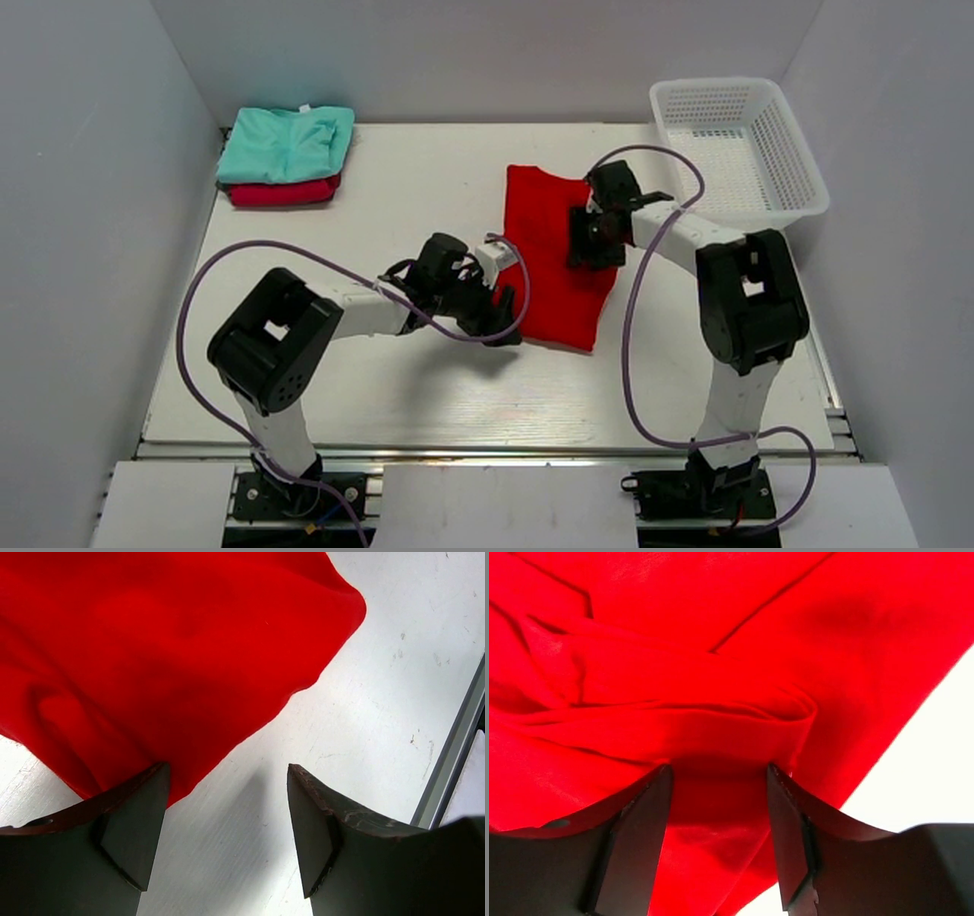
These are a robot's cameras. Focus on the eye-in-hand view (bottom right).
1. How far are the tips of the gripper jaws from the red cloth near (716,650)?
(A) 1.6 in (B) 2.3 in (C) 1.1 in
(B)
